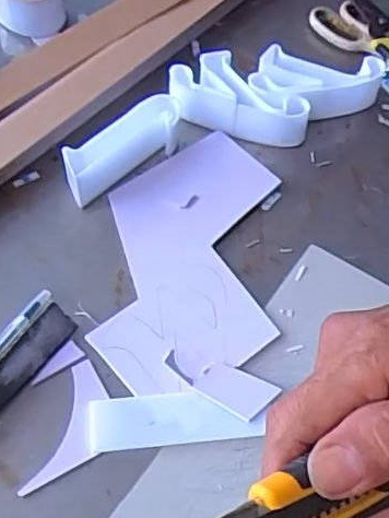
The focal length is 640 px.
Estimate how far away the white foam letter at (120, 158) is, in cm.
58.5
